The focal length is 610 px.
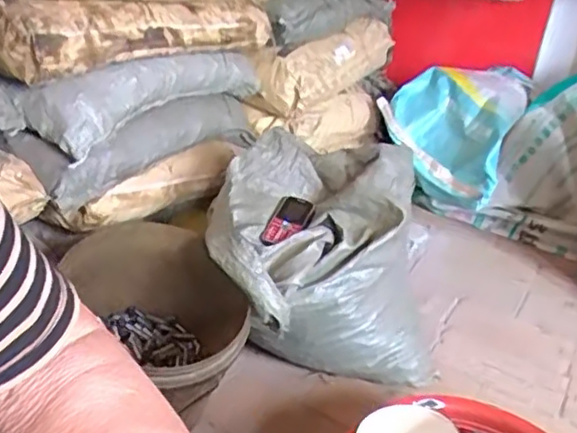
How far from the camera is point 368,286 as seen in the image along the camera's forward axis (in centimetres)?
97.3

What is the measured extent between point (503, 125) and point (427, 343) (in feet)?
1.677

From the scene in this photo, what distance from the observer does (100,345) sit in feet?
1.103

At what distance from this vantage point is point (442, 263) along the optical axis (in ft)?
4.826

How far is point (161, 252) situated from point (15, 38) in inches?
13.95

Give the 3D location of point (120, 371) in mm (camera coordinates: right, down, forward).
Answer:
(-89, 82, 324)

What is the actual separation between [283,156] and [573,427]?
2.163ft

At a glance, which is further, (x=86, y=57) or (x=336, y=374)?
(x=336, y=374)

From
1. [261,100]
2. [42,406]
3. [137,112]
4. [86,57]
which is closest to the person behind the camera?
[42,406]

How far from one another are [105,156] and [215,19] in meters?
0.302

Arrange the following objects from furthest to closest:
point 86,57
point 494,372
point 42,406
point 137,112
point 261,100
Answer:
point 261,100 > point 494,372 > point 137,112 > point 86,57 > point 42,406

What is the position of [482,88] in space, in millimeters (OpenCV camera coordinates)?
(456, -302, 1444)

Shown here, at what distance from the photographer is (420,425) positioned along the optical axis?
32.37 inches

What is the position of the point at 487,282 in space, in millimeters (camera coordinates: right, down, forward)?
(459, 152, 1416)

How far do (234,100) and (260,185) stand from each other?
272 millimetres

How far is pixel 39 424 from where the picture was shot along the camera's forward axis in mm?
302

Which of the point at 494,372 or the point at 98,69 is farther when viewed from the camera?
the point at 494,372

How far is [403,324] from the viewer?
1.033m

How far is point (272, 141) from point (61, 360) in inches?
29.60

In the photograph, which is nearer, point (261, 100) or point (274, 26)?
point (274, 26)

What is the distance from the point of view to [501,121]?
1.303 m

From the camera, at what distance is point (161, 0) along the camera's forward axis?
3.108 feet

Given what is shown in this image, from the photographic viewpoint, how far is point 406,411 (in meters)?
0.839
